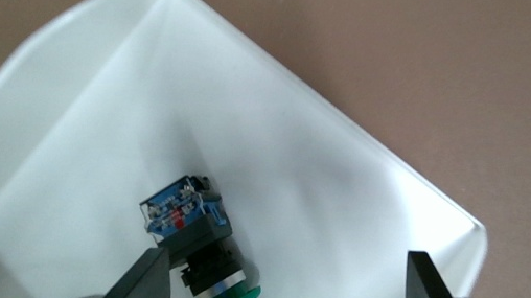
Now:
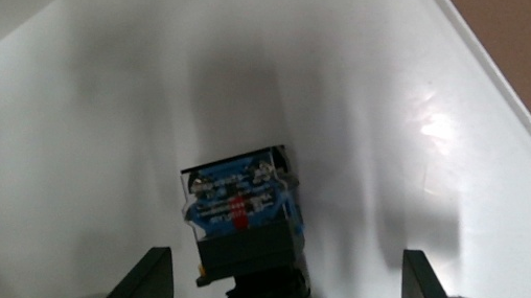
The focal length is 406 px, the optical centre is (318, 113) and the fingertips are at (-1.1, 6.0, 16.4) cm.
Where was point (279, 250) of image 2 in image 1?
[205, 234]
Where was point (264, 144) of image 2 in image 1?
[183, 174]
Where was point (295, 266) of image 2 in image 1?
[219, 243]
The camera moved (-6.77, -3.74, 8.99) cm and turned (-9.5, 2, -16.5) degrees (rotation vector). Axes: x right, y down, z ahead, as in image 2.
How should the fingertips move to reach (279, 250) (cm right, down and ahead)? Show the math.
In image 1: (205, 234)
Lens distortion: small
Corrected for the turn = (205, 234) rotated by (9.5, -2, 16.5) degrees = (173, 127)
Shift in y = 127 - 250 = -123 px
Pixels from centre = 127 - 113 = 14 px
Depth = (focal length · move down - pixels from centre · move ahead) / shift = (406 · (-3.74) - 14 · 8.99) / (-123) = (-1518.44 - 125.86) / (-123) = -1644.3 / (-123) = 13.4 cm
Right of the camera = (x - centre x) · depth / focal length = (279 - 318) · 13.4 / 406 = -1.3 cm
Down from the camera = (y - centre y) · depth / focal length = (250 - 113) · 13.4 / 406 = 4.5 cm
From the fingertips = (right, down, depth) - fingertips = (-1.3, 4.5, 13.4) - (-1.1, 6.0, 16.4) = (-0.2, -1.5, -3.0) cm
If I closed now, would that point be between the fingertips? maybe
